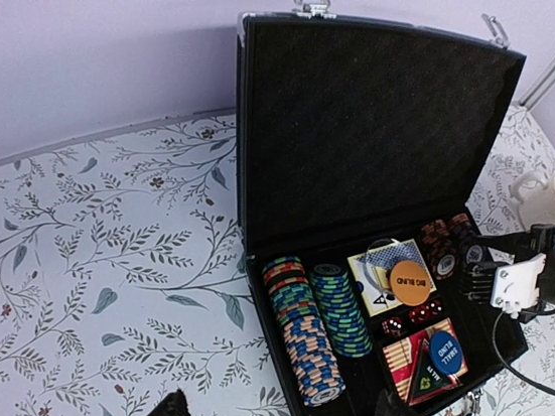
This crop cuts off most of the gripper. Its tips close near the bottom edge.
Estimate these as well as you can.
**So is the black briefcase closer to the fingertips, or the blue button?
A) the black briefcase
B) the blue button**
A) the black briefcase

